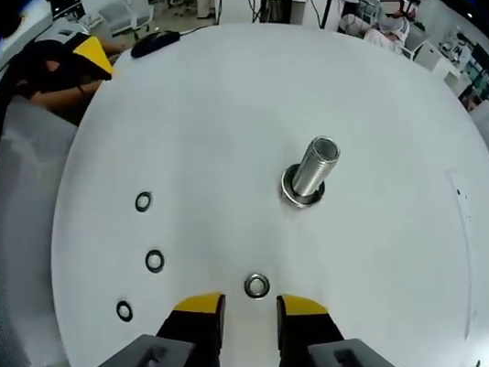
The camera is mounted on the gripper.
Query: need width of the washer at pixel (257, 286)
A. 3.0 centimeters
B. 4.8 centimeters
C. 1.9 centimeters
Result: C
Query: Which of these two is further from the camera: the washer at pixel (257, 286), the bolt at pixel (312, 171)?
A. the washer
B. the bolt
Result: A
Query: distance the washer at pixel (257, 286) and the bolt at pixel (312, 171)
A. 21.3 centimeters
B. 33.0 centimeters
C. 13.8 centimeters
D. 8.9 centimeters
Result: D
